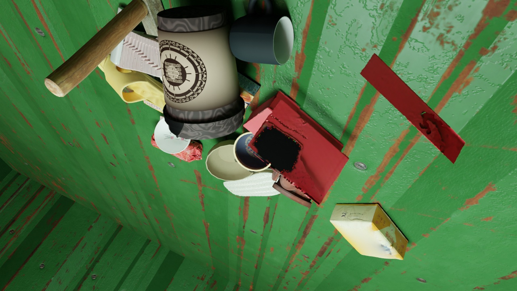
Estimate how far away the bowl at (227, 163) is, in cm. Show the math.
Edge pixels: (219, 142), (239, 179)
Actual size across the line of sight: about 12.5 cm
Size in pixels = sqrt((239 - 219)^2 + (179 - 142)^2) = 42 px
Focal length: about 370 px
Distance from the camera = focal length * actual size / size in pixels = 370 * 12.5 / 42 = 110.1 cm
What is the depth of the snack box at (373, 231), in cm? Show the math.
Edge pixels: (347, 203), (397, 259)
Actual size across the line of sight: about 21.9 cm
Size in pixels = sqrt((397 - 347)^2 + (259 - 203)^2) = 75 px
Distance from the camera = focal length * actual size / size in pixels = 370 * 21.9 / 75 = 108.0 cm
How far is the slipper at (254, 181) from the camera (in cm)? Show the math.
Edge pixels: (223, 185), (272, 171)
Actual size across the line of sight: about 16.2 cm
Size in pixels = sqrt((272 - 223)^2 + (185 - 171)^2) = 51 px
Distance from the camera = focal length * actual size / size in pixels = 370 * 16.2 / 51 = 117.5 cm
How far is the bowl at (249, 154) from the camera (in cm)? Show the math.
Edge pixels: (241, 134), (262, 171)
Actual size across the line of sight: about 11.4 cm
Size in pixels = sqrt((262 - 241)^2 + (171 - 134)^2) = 43 px
Distance from the camera = focal length * actual size / size in pixels = 370 * 11.4 / 43 = 98.1 cm
